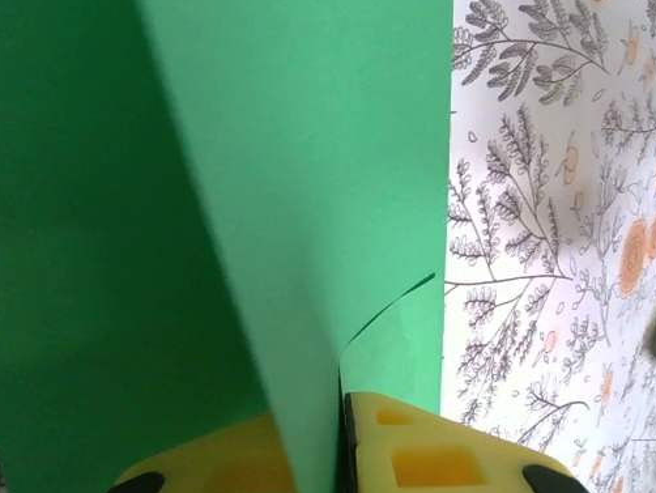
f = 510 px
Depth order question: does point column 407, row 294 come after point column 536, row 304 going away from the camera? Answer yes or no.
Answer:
no
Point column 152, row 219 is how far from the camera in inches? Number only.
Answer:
3
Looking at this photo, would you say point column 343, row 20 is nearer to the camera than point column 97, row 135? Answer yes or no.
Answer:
no
